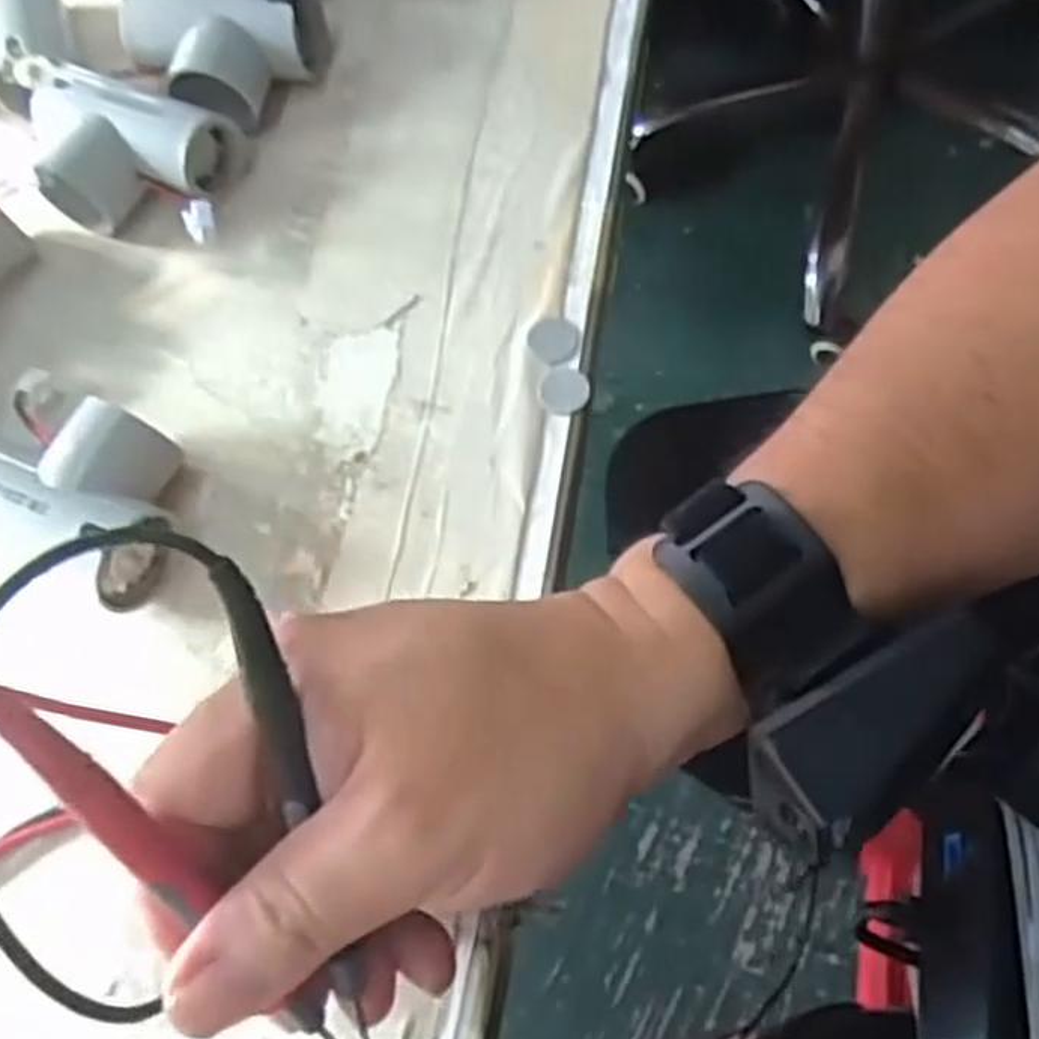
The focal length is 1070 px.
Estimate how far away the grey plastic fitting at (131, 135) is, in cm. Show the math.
Opposite edges: (17, 73), (247, 153)
Real size ≈ 9.5 cm
Size in pixels = √((247 − 17)² + (153 − 73)²) = 244 px
Depth = focal length × real size / size in pixels = 1070 × 9.5 / 244 = 41.7 cm
